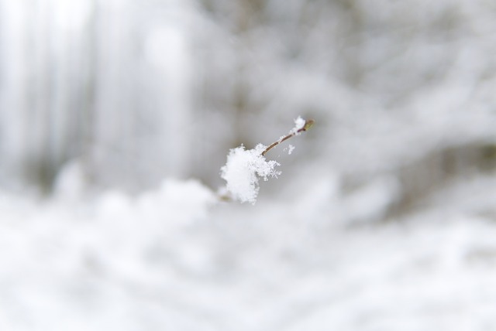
Operator: Give me the direct distance from the brown twig at (290, 135) to the snow clump on twig at (247, 172).
Robot: Estimated: 28 mm.
Operator: distance from camera to the brown twig at (290, 135)?
Robot: That's 189 mm.
Operator: Could you estimate how far the snow clump on twig at (247, 172) is from the camera?
Robot: The depth is 210 mm.
Operator: What depth does the camera see pixel (235, 179) at?
Robot: Looks like 212 mm.
